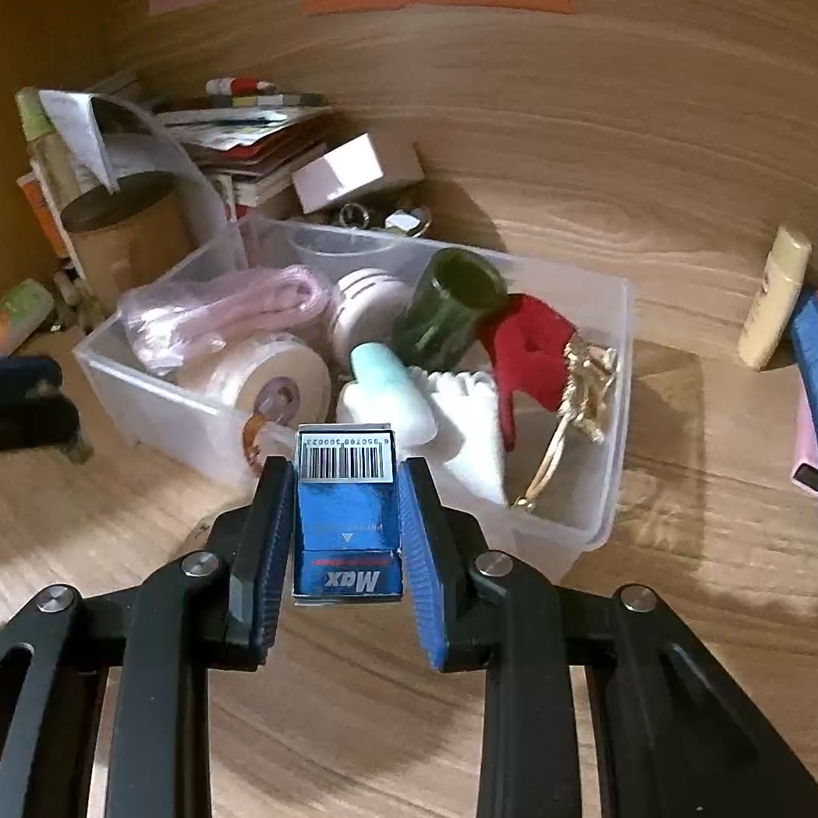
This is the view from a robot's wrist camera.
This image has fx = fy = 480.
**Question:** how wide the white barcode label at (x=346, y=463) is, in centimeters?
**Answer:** 1.4

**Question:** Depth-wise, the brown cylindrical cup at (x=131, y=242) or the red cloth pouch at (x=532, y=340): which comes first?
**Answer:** red cloth pouch

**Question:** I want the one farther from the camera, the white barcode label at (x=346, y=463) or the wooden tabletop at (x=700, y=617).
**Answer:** wooden tabletop

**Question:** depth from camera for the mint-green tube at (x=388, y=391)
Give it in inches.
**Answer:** 8.2

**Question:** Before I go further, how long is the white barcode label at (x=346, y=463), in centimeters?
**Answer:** 2.4

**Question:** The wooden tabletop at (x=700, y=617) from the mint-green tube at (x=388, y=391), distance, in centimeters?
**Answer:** 18.5

